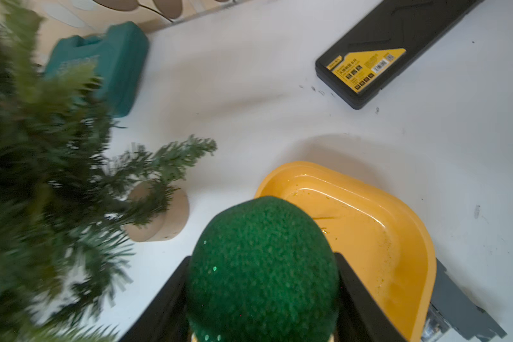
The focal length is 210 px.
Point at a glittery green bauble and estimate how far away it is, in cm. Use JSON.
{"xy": [263, 283], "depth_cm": 6.7}
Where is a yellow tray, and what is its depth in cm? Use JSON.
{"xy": [372, 228], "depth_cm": 24.4}
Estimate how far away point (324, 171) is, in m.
0.220
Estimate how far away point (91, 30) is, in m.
0.516
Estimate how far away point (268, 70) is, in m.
0.359
